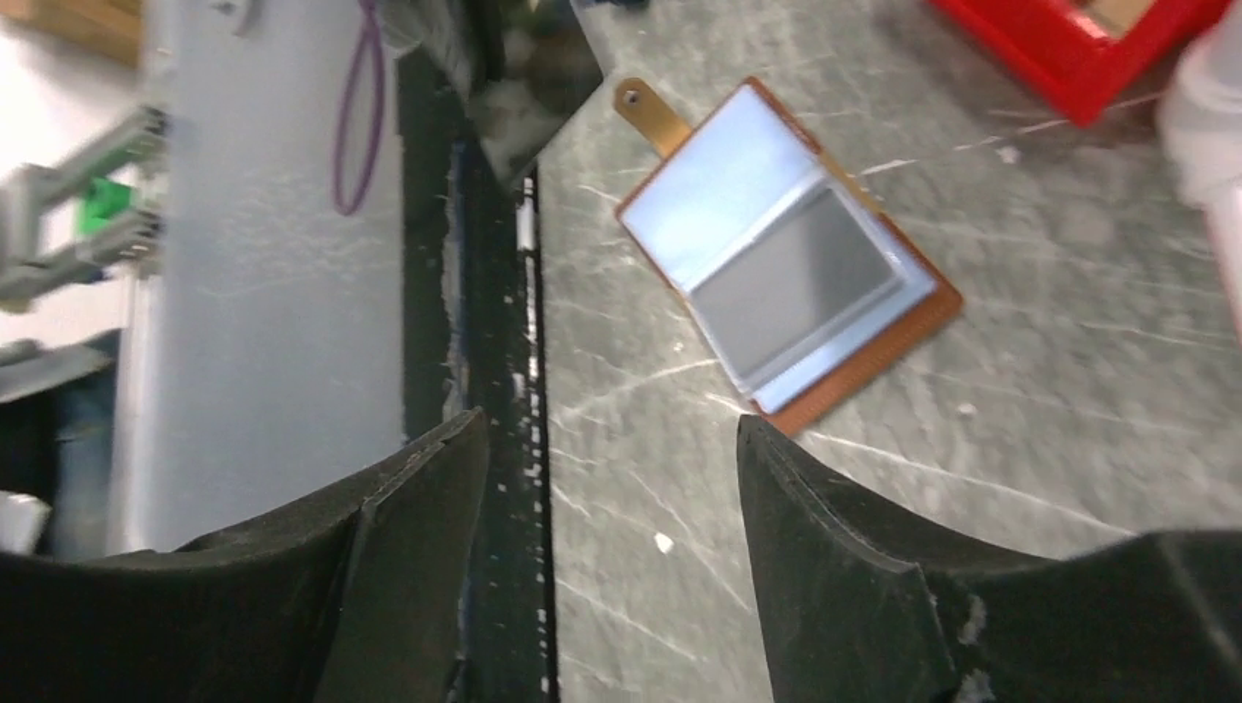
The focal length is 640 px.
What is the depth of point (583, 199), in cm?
38.9
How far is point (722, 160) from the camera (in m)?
0.32
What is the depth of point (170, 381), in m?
0.63
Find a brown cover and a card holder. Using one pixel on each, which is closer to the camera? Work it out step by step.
Brown cover: at (640, 106), depth ~ 34.3 cm
Card holder: at (809, 286), depth ~ 29.8 cm
Depths: 29.8 < 34.3
Closer to the camera: card holder
